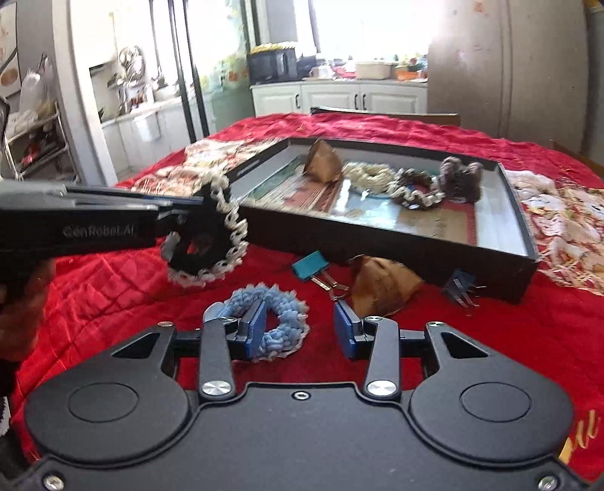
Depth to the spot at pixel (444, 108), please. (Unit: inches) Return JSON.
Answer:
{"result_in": 45.7}
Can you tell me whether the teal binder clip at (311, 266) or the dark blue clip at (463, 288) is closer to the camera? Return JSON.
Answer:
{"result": "dark blue clip"}
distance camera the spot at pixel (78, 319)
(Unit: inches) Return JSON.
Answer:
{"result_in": 7.5}
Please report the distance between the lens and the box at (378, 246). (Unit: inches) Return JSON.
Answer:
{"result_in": 7.8}
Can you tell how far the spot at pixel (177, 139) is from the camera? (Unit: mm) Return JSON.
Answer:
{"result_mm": 2433}
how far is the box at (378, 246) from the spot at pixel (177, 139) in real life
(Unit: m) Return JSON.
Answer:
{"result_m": 2.737}
